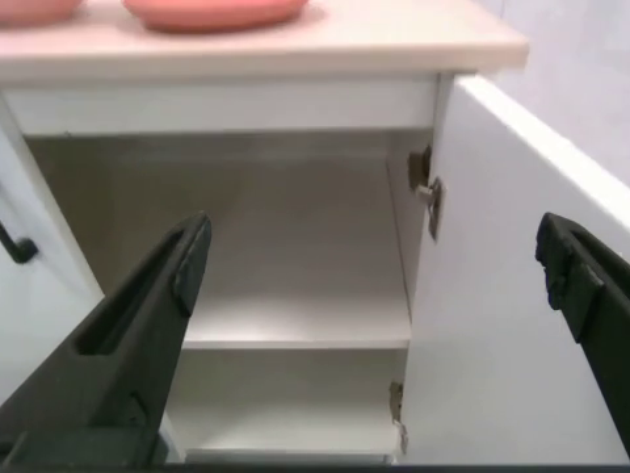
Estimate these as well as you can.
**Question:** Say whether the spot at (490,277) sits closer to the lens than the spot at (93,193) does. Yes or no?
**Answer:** yes

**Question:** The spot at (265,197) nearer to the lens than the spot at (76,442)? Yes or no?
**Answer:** no

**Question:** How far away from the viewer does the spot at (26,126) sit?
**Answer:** ~37.4 cm

